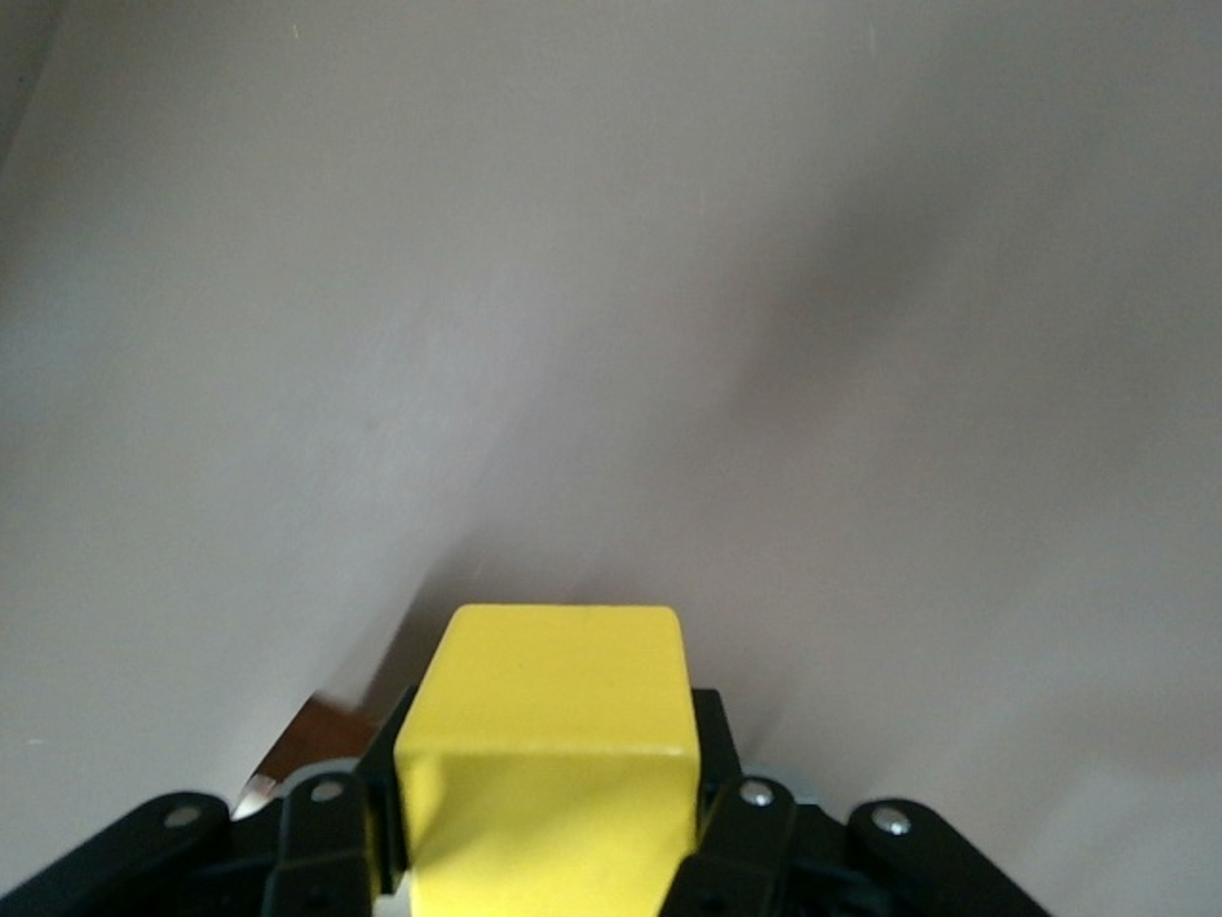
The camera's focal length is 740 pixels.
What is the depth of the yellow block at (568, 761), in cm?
11.8
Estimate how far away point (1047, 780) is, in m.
0.544
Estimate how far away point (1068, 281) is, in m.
0.459
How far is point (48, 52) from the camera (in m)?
0.433
